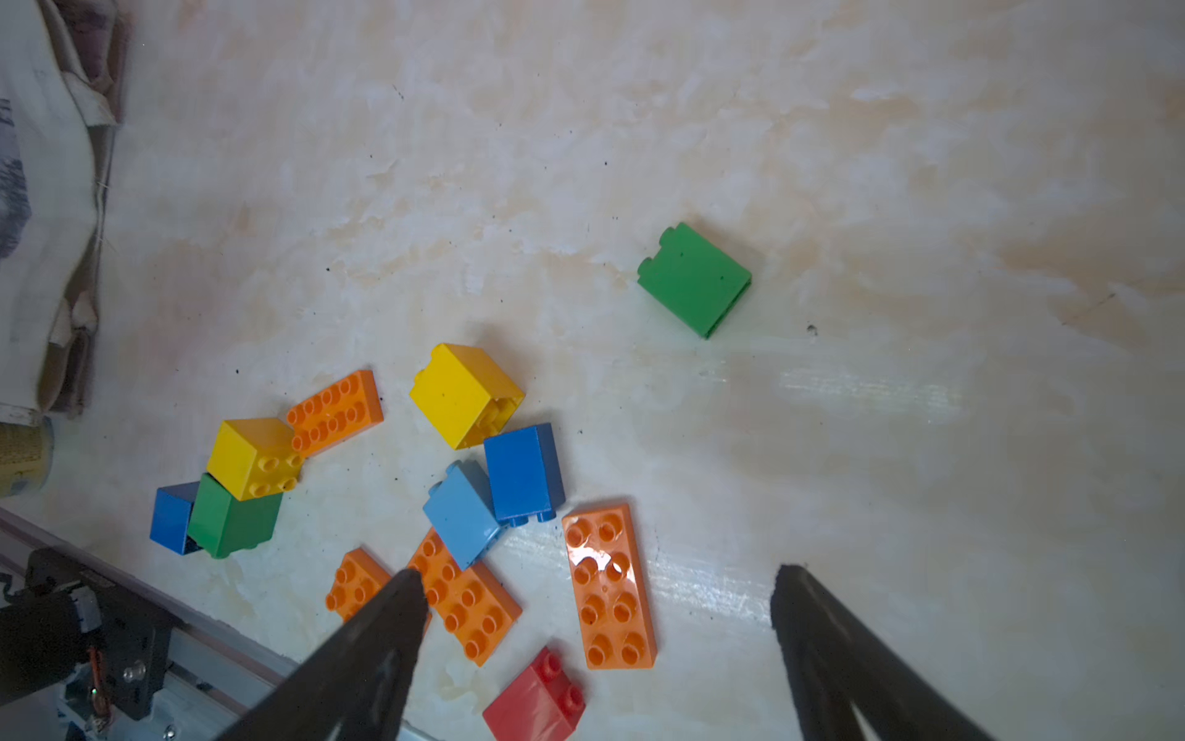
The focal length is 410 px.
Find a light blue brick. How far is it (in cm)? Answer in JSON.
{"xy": [461, 513], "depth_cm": 21.2}
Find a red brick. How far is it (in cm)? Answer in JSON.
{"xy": [536, 699], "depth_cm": 19.2}
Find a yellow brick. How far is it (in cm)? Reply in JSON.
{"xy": [465, 393], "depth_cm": 19.7}
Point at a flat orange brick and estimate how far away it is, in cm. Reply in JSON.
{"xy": [471, 602], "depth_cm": 21.2}
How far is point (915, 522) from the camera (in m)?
0.160
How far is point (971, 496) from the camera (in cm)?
15.5
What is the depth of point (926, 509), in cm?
16.0
